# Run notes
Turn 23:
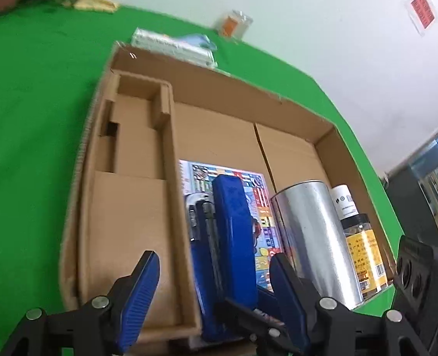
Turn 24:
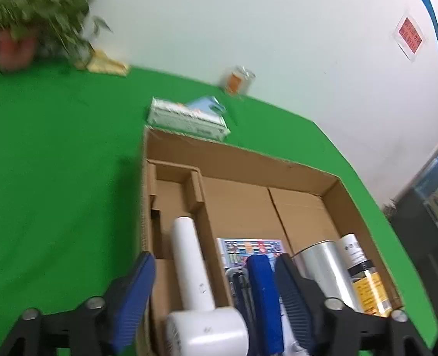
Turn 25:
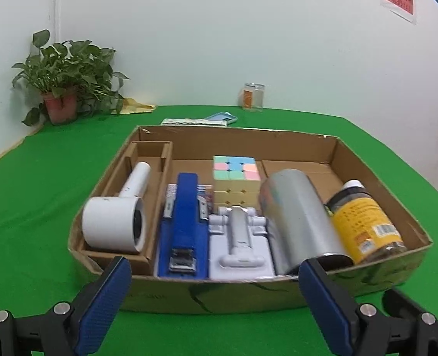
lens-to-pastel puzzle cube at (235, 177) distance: 29.0 centimeters
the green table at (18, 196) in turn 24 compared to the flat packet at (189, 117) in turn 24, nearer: the green table
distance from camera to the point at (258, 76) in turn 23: 65.5 centimeters
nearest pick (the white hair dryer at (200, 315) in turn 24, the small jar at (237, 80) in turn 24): the white hair dryer
